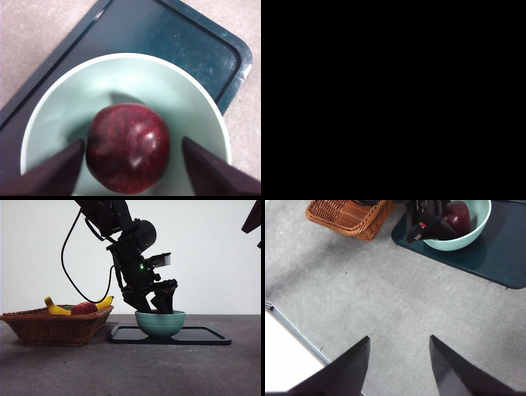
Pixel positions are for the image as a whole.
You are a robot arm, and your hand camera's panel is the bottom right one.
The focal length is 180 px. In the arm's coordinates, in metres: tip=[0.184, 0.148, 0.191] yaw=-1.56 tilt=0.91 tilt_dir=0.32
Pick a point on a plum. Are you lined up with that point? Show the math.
Plum: at (459, 216)
Spot straight below the gripper: (441, 369)
Error right in the picture ≈ 0.059 m
Error up in the picture ≈ 0.208 m
Picture right, in the arm's axes = (cos(yaw), sin(yaw)) = (cos(-1.56), sin(-1.56)) = (0.011, -1.000)
Picture up, in the arm's axes = (-sin(yaw), cos(yaw)) = (1.000, 0.011)
Move = error right * picture right + error up * picture up = 0.059 * (0.011, -1.000) + 0.208 * (1.000, 0.011) = (0.209, -0.057) m
Target = tip + move = (0.184, 0.148) + (0.209, -0.057) = (0.393, 0.091) m
Length of the move = sqrt(0.209^2 + (-0.057)^2) = 0.217 m
Lined up (within 0.02 m)? 0.217 >= 0.02, so no
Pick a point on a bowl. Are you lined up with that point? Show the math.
Bowl: at (469, 236)
Spot straight below the gripper: (441, 369)
Error right in the picture ≈ 0.068 m
Error up in the picture ≈ 0.171 m
Picture right, in the arm's axes = (cos(yaw), sin(yaw)) = (cos(-1.56), sin(-1.56)) = (0.011, -1.000)
Picture up, in the arm's axes = (-sin(yaw), cos(yaw)) = (1.000, 0.011)
Move = error right * picture right + error up * picture up = 0.068 * (0.011, -1.000) + 0.171 * (1.000, 0.011) = (0.172, -0.066) m
Target = tip + move = (0.184, 0.148) + (0.172, -0.066) = (0.356, 0.082) m
Length of the move = sqrt(0.172^2 + (-0.066)^2) = 0.184 m
Lined up (within 0.02 m)? 0.184 >= 0.02, so no
